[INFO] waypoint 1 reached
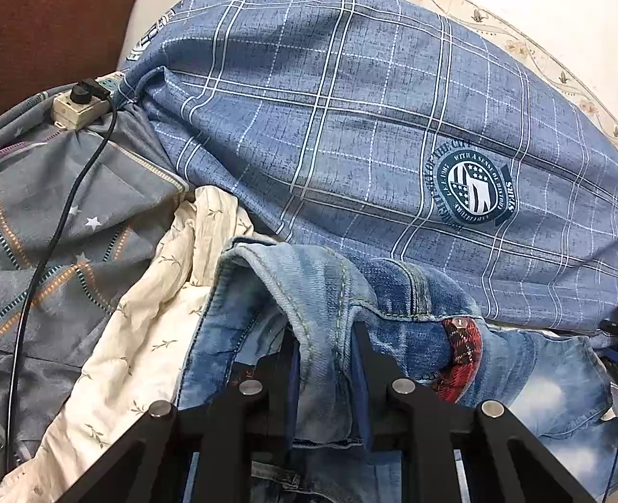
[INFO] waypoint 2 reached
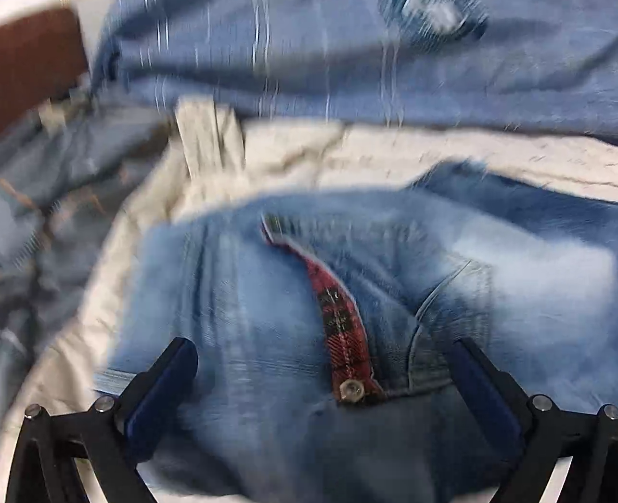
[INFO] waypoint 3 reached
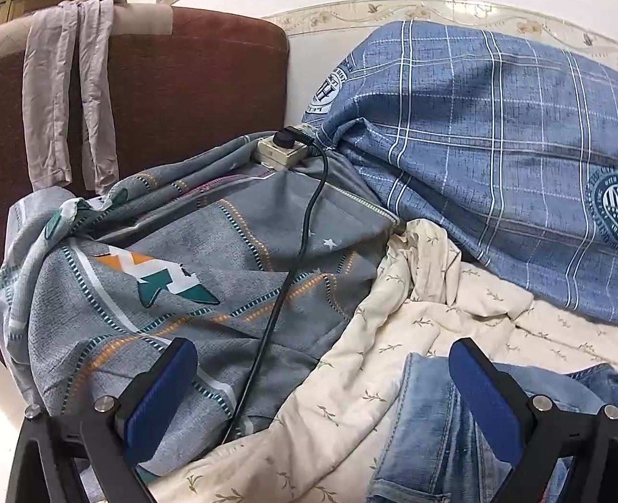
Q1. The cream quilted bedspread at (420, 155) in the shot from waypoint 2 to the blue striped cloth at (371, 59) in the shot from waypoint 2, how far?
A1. It's about 0.140 metres.

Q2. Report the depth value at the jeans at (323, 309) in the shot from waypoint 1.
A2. I'd say 0.100 metres.

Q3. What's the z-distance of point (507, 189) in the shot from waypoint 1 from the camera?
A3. Estimated at 0.371 metres.

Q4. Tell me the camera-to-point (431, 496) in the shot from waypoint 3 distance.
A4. It's roughly 0.121 metres from the lens.

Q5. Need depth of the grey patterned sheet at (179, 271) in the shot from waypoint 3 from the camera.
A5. Somewhere near 0.225 metres.

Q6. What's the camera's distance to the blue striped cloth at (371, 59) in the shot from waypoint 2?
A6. The blue striped cloth at (371, 59) in the shot from waypoint 2 sits about 0.303 metres away.

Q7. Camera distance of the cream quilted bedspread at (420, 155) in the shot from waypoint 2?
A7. I'd estimate 0.293 metres.

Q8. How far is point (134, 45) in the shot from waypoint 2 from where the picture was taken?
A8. I'd estimate 0.299 metres.

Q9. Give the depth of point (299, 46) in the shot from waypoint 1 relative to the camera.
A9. About 0.331 metres from the camera.

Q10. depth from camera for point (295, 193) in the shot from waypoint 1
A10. Approximately 0.342 metres.

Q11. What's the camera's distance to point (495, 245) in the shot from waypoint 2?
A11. I'd say 0.165 metres.

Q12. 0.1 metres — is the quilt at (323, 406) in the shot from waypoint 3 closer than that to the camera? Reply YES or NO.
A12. NO

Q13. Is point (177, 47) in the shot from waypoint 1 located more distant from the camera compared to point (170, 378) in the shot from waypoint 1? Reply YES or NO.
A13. YES

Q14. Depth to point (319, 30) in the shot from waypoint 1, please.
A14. That's 0.321 metres.

